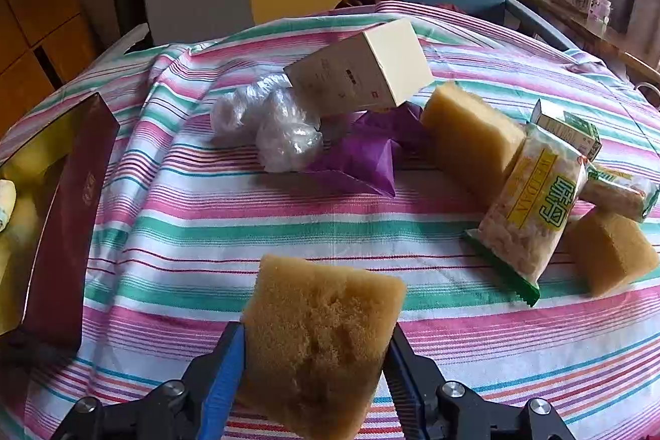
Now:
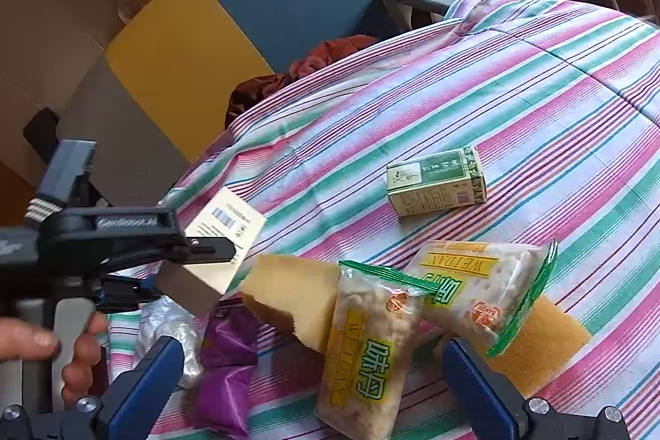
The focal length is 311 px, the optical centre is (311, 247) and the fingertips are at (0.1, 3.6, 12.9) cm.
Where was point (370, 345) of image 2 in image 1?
[559, 180]
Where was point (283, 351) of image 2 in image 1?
[418, 174]
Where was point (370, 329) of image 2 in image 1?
[559, 170]
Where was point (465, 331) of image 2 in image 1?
[618, 204]
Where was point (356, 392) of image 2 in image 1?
[538, 215]
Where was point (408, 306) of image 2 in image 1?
[583, 172]
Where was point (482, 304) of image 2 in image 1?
[634, 190]
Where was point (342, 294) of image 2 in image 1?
[534, 139]
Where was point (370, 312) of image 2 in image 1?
[561, 158]
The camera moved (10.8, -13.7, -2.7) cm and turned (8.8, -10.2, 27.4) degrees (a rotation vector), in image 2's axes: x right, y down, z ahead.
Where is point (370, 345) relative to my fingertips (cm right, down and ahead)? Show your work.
Match in image 1: (559, 180)
Lens distortion: too large to triangulate
Depth by eye ≈ 14.8 cm
Right of the camera ≈ 3.0 cm
Down from the camera ≈ 4.9 cm
From the fingertips = (right, down, depth) − fingertips = (3.0, 4.9, 14.8) − (0.1, 3.6, 12.9) = (2.9, 1.3, 1.9) cm
If I closed now, would that point be between the fingertips? maybe
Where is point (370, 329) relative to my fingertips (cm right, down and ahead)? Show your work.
Match in image 1: (559, 170)
Lens distortion: too large to triangulate
Depth by eye ≈ 14.9 cm
Right of the camera ≈ 2.9 cm
Down from the camera ≈ 4.1 cm
From the fingertips = (right, down, depth) − fingertips = (2.9, 4.1, 14.9) − (0.1, 3.6, 12.9) = (2.8, 0.5, 2.0) cm
If I closed now, would that point be between the fingertips? no
